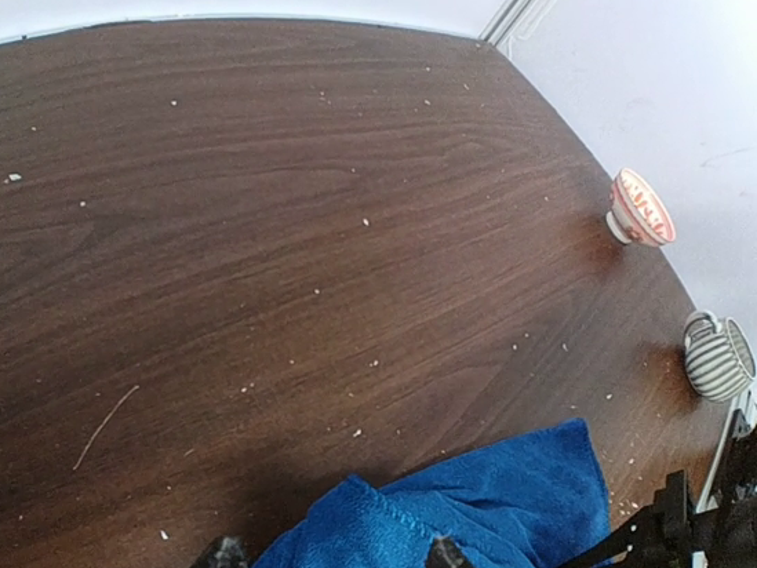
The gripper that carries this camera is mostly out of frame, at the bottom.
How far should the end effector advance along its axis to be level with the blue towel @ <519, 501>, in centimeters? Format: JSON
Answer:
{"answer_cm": 12.7}
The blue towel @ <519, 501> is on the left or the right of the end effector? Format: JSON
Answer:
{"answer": "right"}
